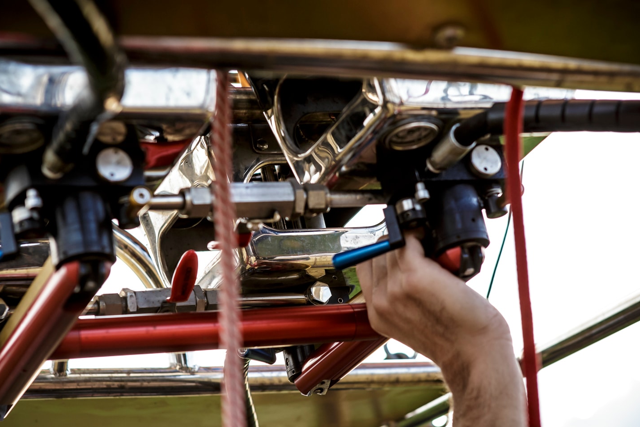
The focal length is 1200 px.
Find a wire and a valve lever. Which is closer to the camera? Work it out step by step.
Wire: pixel (503, 241), depth ≈ 127.7 cm
Valve lever: pixel (184, 277), depth ≈ 110.8 cm
Comparison: 110.8 < 127.7
Closer to the camera: valve lever
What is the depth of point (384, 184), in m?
1.056
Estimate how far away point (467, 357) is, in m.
1.100
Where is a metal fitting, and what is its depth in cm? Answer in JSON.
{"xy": [411, 135], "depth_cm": 101.1}
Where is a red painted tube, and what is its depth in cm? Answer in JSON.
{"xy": [205, 331], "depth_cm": 111.0}
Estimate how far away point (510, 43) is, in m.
0.856
